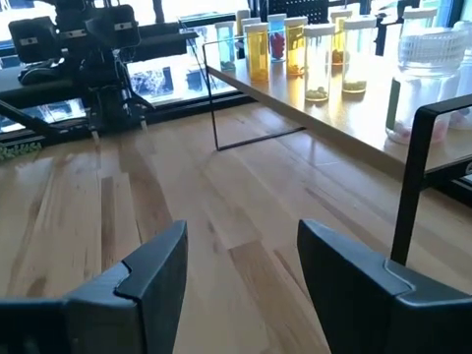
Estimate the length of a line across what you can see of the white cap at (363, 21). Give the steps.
True size ≈ 2.8 cm
Edge pixels: (344, 24), (376, 20)
Apparent size = √((376 − 344)² + (24 − 20)²) = 32 px
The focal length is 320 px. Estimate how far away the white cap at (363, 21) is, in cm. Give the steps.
Depth = focal length × true size ÷ apparent size = 320 × 2.8 ÷ 32 = 28.0 cm
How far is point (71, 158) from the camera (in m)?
0.604
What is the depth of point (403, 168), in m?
0.175
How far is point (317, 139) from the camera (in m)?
0.559
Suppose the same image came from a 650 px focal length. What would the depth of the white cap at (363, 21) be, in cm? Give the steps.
Depth = focal length × true size ÷ apparent size = 650 × 2.8 ÷ 32 = 56.9 cm
